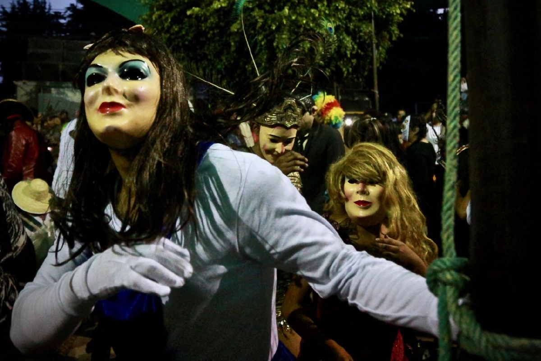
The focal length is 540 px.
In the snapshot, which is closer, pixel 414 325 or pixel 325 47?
pixel 414 325

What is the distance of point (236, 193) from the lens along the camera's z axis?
1491 millimetres

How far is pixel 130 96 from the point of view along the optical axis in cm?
158

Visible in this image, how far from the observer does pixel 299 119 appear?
136 inches

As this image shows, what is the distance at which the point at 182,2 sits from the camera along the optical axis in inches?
514

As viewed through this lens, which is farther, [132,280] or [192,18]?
[192,18]

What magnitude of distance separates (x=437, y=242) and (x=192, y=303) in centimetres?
365

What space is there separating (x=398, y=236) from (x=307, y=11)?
10610mm

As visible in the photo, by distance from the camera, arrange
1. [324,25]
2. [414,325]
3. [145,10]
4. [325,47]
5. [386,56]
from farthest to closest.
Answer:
[386,56] → [145,10] → [324,25] → [325,47] → [414,325]

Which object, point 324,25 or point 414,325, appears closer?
point 414,325

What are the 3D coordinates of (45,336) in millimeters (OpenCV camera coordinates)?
(-633, 440, 1515)

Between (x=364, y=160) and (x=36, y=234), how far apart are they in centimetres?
190

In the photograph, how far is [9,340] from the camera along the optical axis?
204cm

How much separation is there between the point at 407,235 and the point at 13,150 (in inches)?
200

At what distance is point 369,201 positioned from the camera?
265cm

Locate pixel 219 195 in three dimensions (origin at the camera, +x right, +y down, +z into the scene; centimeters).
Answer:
(-14, 4, 152)

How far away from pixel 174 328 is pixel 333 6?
12.5 m

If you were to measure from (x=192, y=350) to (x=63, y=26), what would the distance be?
29229 mm

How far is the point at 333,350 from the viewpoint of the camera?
7.21 ft

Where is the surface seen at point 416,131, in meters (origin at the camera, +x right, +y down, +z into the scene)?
(1.53, -0.51, 5.65)

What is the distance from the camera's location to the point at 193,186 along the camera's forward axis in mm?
1518

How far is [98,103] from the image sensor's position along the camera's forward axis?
1.61 m

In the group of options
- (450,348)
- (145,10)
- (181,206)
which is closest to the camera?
(450,348)
